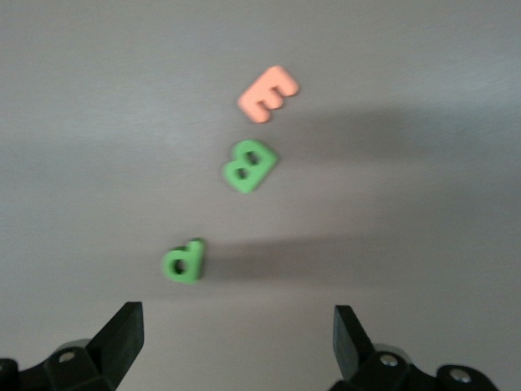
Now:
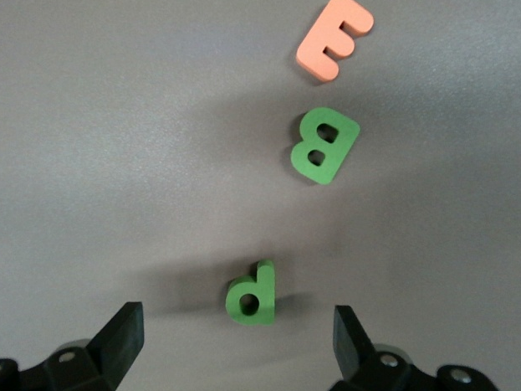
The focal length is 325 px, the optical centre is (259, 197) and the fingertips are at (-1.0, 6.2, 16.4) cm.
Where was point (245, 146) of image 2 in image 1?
[193, 157]
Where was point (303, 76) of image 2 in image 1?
[241, 117]
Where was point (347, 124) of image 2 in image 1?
[268, 154]
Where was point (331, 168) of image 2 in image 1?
[251, 183]
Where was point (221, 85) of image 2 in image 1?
[182, 113]
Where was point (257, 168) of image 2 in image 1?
[199, 174]
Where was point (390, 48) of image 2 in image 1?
[311, 107]
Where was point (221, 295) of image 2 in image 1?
[160, 257]
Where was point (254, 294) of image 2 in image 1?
[185, 260]
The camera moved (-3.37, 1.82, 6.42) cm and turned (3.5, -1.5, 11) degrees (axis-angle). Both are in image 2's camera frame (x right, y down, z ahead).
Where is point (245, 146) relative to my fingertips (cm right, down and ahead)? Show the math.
In image 1: (193, 157)
Lens distortion: small
With the camera's turn undone = (193, 157) rotated by (-3.5, 1.5, -11) degrees = (198, 189)
Disparity in x = 198 − 245 = -47 px
Pixels from centre = 198 − 259 = -61 px
Depth = (focal length × move right − pixels from centre × move ahead) / disparity = (325 × (-3.37) − (-61) × 6.42) / (-47) = (-1095.25 − (-391.62)) / (-47) = -703.63 / (-47) = 15.0 cm
Right of the camera = (x − centre x) × depth / focal length = (245 − 259) × 15.0 / 325 = -0.6 cm
Down from the camera = (y − centre y) × depth / focal length = (146 − 197) × 15.0 / 325 = -2.4 cm
From the fingertips = (right, down, depth) − fingertips = (-0.6, -2.4, 15.0) − (-1.0, 6.2, 16.4) = (0.4, -8.6, -1.4) cm
Between the fingers? no
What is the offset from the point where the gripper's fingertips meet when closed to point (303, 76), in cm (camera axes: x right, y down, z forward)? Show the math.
In image 1: (241, 117)
Lens distortion: small
With the camera's turn undone = (241, 117) rotated by (-3.5, 1.5, -11) degrees = (237, 142)
Disparity in x = 237 − 303 = -66 px
Pixels from centre = 237 − 259 = -22 px
Depth = (focal length × move right − pixels from centre × move ahead) / disparity = (325 × (-3.37) − (-22) × 6.42) / (-66) = (-1095.25 − (-141.24)) / (-66) = -954.01 / (-66) = 14.5 cm
Right of the camera = (x − centre x) × depth / focal length = (303 − 259) × 14.5 / 325 = 2.0 cm
Down from the camera = (y − centre y) × depth / focal length = (76 − 197) × 14.5 / 325 = -5.4 cm
From the fingertips = (right, down, depth) − fingertips = (2.0, -5.4, 14.5) − (-1.0, 6.2, 16.4) = (3.0, -11.6, -1.9) cm
Between the fingers? no
